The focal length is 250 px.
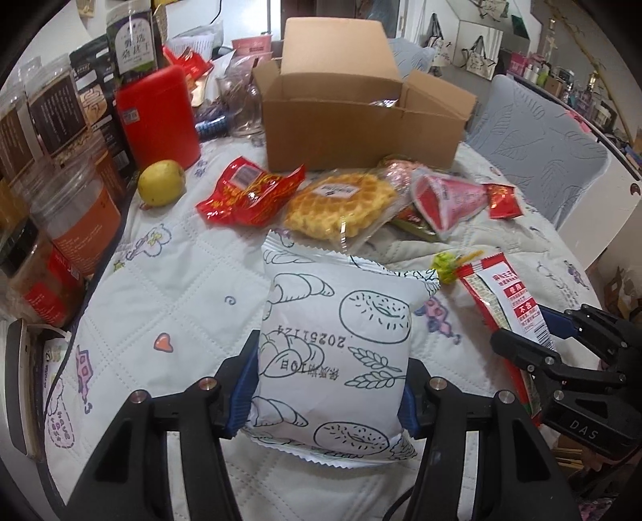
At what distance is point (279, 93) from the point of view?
1.036 ft

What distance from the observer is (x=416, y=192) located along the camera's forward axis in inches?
7.99

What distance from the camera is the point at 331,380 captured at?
0.251ft

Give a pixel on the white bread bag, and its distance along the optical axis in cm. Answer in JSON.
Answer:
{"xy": [337, 340], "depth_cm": 8.1}

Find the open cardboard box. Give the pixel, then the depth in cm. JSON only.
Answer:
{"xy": [352, 128], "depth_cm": 22.1}

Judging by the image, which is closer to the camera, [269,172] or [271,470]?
[271,470]

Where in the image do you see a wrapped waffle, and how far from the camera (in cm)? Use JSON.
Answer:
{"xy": [340, 204], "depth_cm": 17.3}

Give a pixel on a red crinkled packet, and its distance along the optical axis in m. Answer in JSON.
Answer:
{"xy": [248, 192], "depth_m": 0.194}

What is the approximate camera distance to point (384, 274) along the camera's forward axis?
0.098m

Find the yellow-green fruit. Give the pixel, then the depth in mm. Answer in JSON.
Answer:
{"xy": [160, 187], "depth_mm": 211}

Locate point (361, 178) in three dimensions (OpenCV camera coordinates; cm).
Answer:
(3.5, -7.8, 19.7)

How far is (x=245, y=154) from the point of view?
0.934 feet

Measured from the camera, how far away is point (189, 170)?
28.0cm

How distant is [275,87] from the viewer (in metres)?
0.281

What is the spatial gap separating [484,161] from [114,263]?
54.7 cm

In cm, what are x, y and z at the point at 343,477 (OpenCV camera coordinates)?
(1.4, 11.6, 10.2)

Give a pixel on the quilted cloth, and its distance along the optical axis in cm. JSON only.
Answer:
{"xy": [172, 296], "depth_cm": 16.5}

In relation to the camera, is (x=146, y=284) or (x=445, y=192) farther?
(x=445, y=192)

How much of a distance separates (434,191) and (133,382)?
293mm

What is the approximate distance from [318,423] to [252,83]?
473 mm

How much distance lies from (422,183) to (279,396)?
0.212 meters

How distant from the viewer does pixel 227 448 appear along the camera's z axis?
0.108 m

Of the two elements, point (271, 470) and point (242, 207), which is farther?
point (242, 207)
